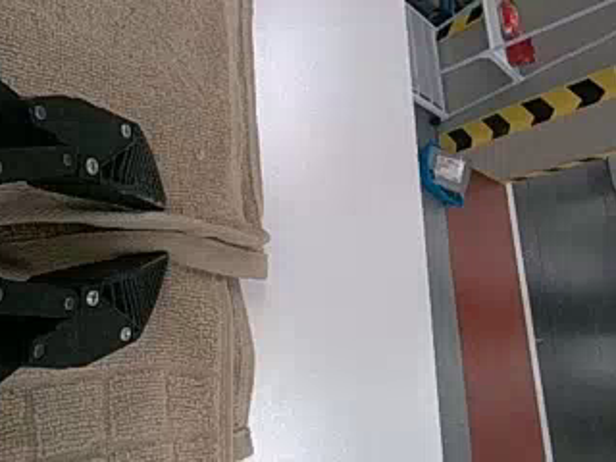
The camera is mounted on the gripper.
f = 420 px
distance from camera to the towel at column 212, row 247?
approx. 0.225 m
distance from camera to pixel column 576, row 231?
approx. 3.783 m
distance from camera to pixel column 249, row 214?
approx. 0.255 m
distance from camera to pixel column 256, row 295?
approx. 0.258 m
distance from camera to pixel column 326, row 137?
approx. 0.331 m
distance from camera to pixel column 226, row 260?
approx. 0.231 m
